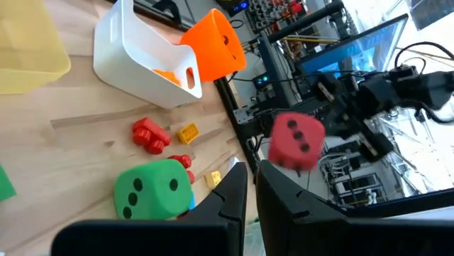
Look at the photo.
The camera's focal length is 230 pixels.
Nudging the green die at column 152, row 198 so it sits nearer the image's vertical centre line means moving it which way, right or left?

right

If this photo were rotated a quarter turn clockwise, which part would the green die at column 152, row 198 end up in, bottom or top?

top

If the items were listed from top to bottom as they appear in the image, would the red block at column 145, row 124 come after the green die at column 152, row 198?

no

